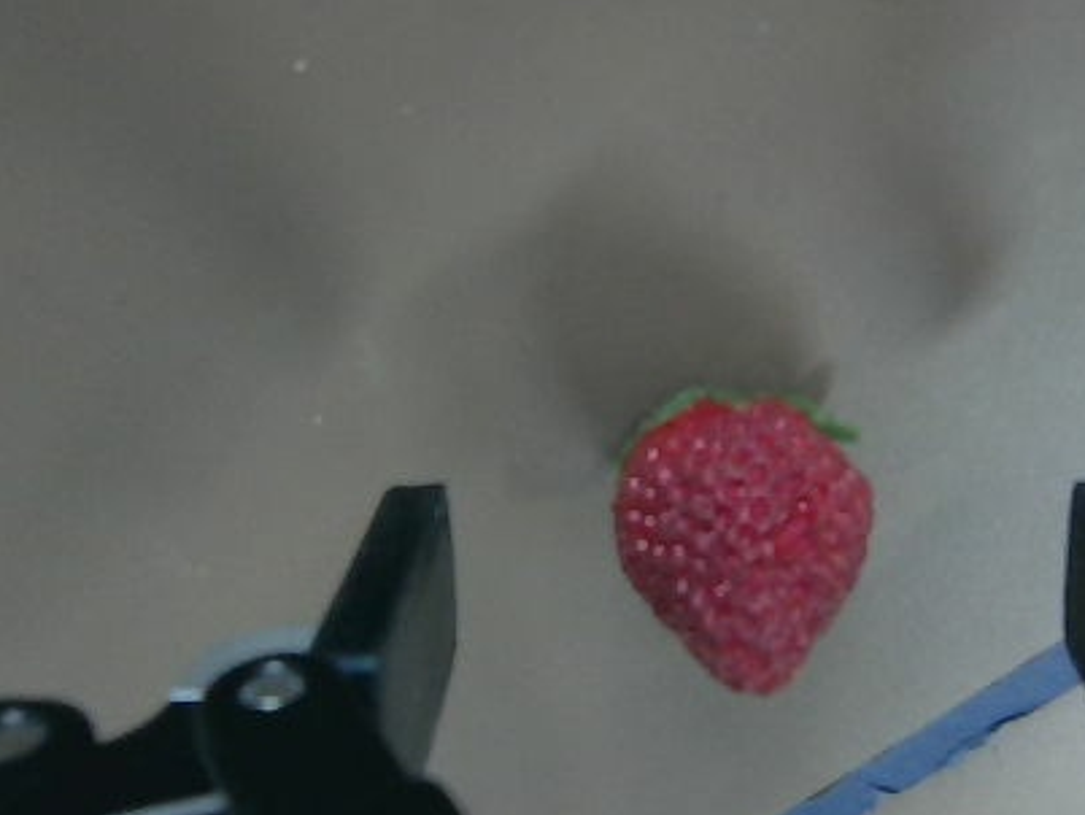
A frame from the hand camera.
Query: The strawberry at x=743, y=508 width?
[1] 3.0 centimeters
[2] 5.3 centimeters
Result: 1
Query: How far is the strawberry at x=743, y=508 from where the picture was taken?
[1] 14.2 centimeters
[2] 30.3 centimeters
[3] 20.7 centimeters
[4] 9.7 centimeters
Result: 1
